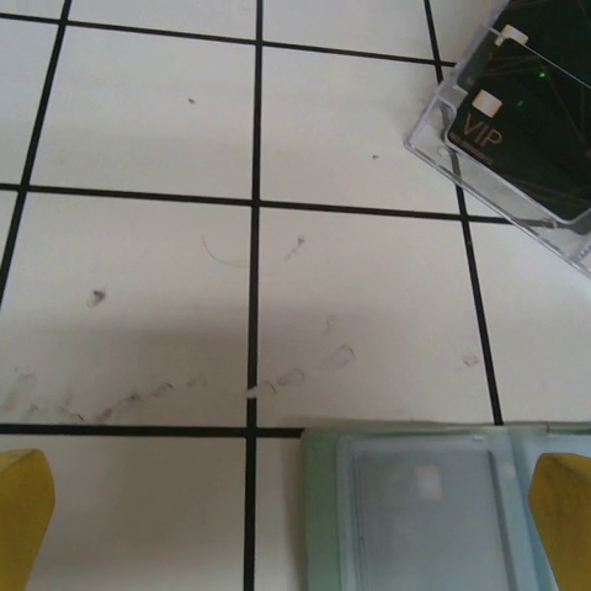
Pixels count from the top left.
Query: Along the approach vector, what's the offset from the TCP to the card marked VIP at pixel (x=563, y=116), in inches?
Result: Around 6.2in.
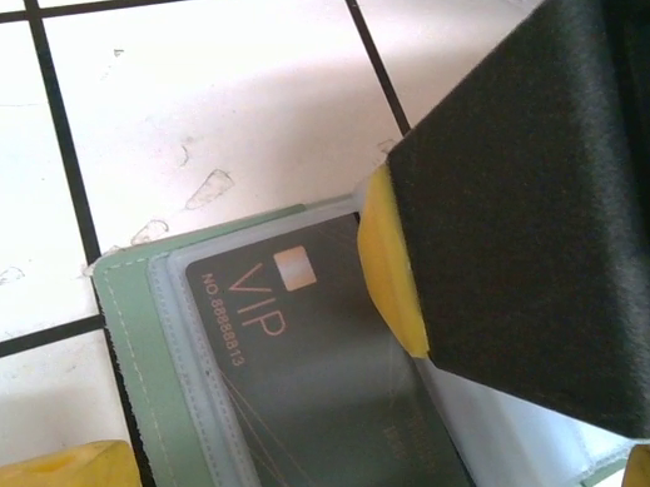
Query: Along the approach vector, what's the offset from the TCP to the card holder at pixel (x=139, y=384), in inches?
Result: Around 1.1in.
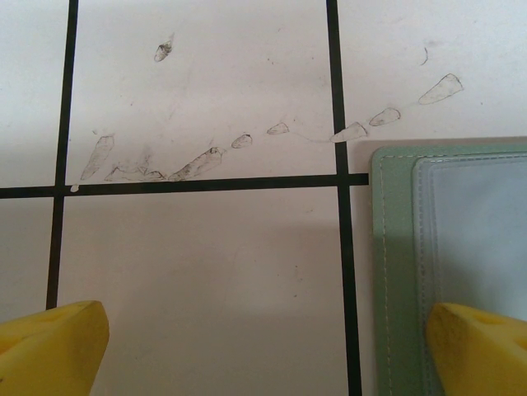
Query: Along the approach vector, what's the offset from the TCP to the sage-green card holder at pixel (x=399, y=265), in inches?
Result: Around 0.5in.
